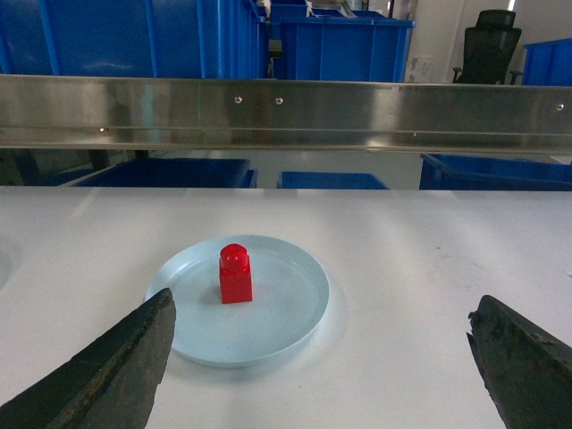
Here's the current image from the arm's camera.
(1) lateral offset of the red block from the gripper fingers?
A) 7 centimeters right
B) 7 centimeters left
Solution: B
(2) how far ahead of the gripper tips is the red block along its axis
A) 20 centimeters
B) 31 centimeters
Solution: A
